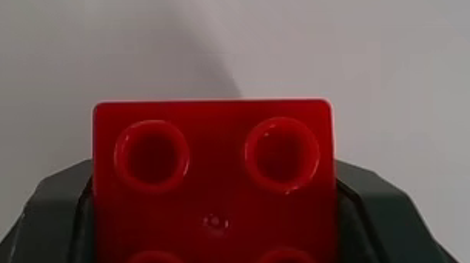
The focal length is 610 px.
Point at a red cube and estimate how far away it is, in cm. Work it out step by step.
Location: (216, 196)
Endpoints: (95, 226), (335, 221)
Span in pixels = √((335 − 95)² + (226 − 221)²) = 240 px
Actual span ≈ 3.1 cm
Depth = focal length × actual span / span in pixels = 610 × 3.1 / 240 = 7.9 cm
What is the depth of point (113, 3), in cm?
12.4
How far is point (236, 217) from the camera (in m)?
0.077
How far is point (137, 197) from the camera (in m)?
0.078
